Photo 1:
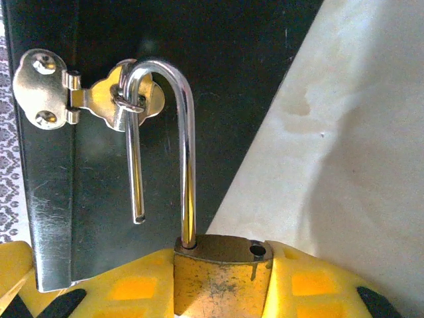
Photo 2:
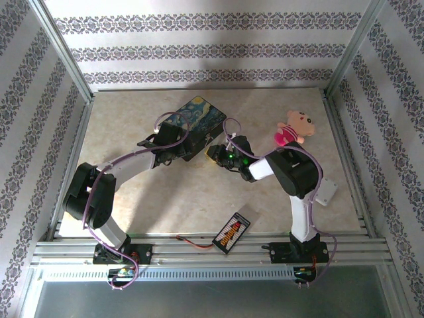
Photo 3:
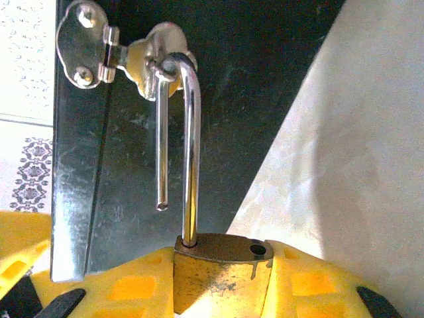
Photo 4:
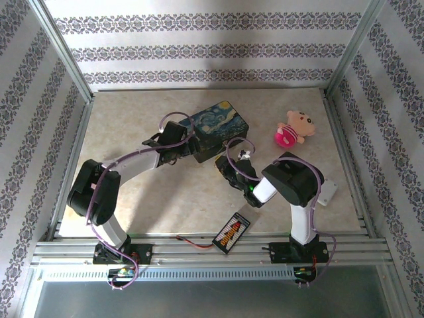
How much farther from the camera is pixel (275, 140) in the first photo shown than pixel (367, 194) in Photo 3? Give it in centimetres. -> 2.8 cm
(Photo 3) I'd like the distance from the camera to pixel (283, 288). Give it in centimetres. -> Around 6.4 cm
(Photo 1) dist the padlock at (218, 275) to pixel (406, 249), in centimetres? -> Around 4.9 cm
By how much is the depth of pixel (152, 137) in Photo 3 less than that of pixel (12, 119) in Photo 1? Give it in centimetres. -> 45.5 cm
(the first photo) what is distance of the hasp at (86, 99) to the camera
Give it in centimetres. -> Around 8.8 cm
